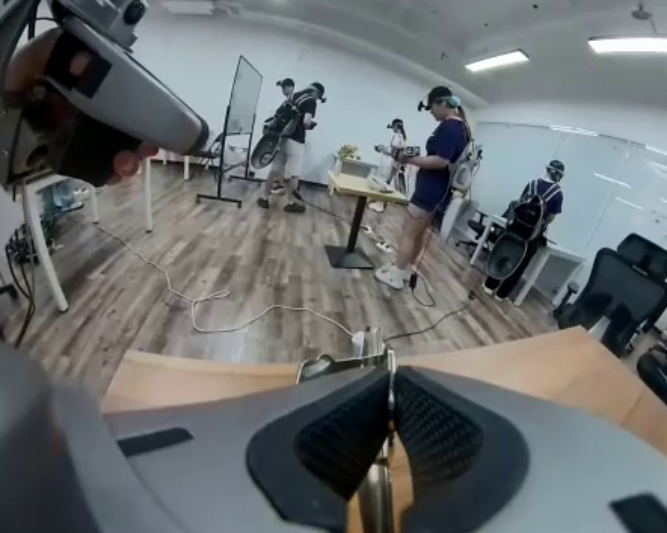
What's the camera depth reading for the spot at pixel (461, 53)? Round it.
Roughly 2.9 meters

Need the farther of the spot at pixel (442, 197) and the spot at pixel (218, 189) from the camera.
The spot at pixel (218, 189)

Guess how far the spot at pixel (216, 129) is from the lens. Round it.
Roughly 3.8 meters

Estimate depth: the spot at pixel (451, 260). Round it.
Roughly 2.7 meters

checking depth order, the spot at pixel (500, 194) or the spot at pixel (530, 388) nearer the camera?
The spot at pixel (530, 388)

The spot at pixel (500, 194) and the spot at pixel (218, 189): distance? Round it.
Roughly 4.3 meters

